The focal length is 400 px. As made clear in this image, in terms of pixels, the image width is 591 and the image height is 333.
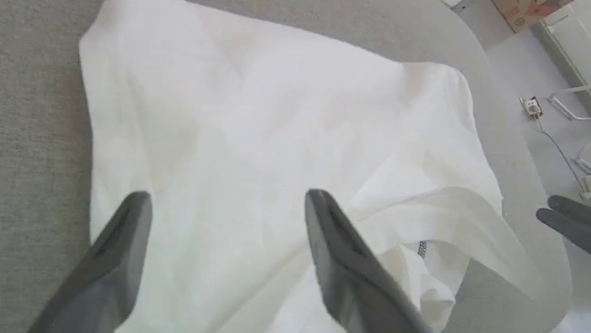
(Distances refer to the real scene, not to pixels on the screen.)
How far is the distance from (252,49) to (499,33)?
2.671 meters

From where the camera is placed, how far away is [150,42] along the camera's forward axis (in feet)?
0.556

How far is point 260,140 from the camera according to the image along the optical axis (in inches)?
7.75

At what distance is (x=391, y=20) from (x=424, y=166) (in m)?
0.194

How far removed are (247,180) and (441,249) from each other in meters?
0.192

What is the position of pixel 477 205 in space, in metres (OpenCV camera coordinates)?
(0.125, 0.027, 0.306)

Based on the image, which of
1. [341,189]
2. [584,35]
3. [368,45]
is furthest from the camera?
[584,35]

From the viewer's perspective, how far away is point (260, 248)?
177mm

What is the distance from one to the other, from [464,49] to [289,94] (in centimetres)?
42.4

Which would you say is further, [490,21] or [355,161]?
[490,21]

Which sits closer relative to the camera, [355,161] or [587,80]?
[355,161]

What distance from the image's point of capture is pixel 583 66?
326.3 cm

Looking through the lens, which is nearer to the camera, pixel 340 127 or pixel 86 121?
pixel 86 121

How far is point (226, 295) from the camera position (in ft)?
0.524

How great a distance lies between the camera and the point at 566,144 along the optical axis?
2501 millimetres

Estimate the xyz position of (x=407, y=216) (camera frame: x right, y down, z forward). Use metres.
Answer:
(0.071, 0.032, 0.275)

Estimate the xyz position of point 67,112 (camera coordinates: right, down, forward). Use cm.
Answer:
(-10.1, -2.5, 16.2)

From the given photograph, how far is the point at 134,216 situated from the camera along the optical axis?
0.306 ft

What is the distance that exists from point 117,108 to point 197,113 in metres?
0.033

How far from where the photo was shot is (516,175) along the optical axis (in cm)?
53.5

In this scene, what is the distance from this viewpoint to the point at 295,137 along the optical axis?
21.8 cm

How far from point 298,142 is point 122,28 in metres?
0.106

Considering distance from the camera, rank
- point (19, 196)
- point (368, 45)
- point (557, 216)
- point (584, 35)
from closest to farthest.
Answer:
point (19, 196)
point (557, 216)
point (368, 45)
point (584, 35)
